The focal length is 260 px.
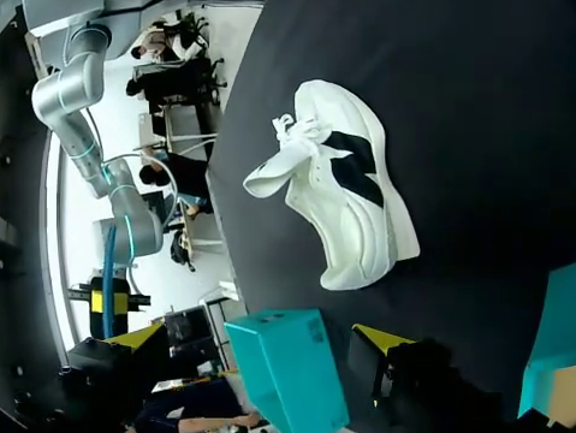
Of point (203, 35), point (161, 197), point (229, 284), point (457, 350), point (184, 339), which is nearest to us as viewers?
point (457, 350)

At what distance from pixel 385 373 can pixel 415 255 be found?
0.24 metres

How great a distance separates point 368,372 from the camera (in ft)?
0.24

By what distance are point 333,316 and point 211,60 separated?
3.91 m

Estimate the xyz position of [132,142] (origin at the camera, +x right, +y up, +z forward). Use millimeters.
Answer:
(-2296, 1167, 3207)

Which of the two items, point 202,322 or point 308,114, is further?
point 202,322

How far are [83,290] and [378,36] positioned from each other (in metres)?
0.54

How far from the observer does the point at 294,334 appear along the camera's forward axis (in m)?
0.45

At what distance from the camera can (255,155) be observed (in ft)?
2.11

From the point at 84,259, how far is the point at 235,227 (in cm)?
288.9

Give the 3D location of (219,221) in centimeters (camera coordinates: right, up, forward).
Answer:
(-30.0, -2.2, 109.1)

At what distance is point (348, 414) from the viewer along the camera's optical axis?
433mm

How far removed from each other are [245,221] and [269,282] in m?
0.21

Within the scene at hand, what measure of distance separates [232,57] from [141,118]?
71.45 inches

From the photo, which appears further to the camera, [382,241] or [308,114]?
[308,114]

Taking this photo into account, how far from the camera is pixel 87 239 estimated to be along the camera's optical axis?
254.4 centimetres

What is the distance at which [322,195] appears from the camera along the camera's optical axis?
27.9 cm

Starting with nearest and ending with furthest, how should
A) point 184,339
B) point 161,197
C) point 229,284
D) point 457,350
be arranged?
point 457,350 < point 184,339 < point 229,284 < point 161,197

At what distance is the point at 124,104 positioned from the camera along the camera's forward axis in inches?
131.84

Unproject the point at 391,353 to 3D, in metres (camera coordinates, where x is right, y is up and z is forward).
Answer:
(0.033, -0.040, 0.065)

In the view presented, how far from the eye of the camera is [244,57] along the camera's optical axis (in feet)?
1.93

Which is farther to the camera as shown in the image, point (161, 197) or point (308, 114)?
point (161, 197)

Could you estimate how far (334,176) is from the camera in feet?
0.88
